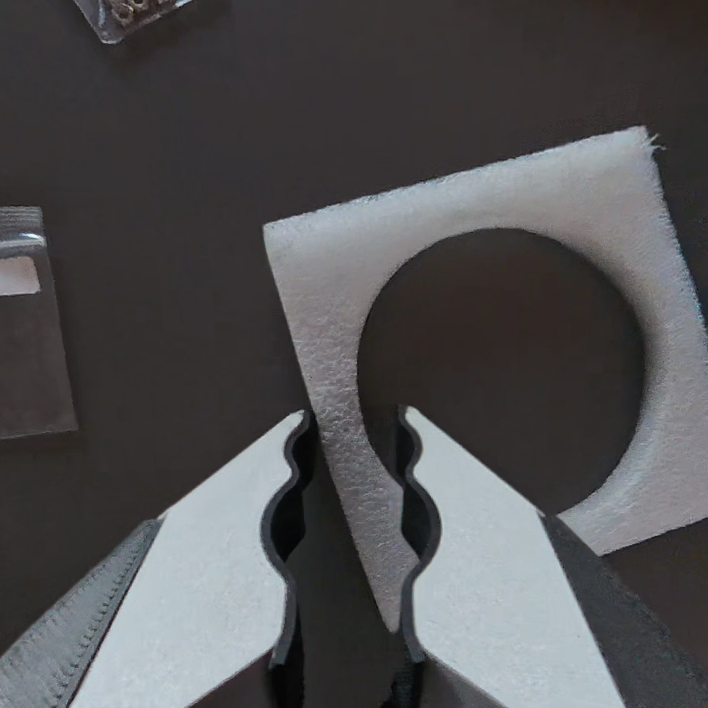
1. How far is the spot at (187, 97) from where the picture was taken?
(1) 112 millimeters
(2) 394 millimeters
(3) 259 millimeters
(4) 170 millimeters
4
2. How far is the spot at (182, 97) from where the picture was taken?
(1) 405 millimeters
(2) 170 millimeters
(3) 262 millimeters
2
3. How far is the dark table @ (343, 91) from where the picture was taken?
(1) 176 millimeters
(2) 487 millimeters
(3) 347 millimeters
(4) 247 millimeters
1
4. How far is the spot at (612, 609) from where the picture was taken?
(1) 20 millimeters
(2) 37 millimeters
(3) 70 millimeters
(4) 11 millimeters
3
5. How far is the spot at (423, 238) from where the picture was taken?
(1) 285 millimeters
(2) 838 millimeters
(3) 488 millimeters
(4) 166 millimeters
4
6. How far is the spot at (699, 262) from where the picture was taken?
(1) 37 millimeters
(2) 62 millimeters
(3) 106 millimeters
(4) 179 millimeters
4
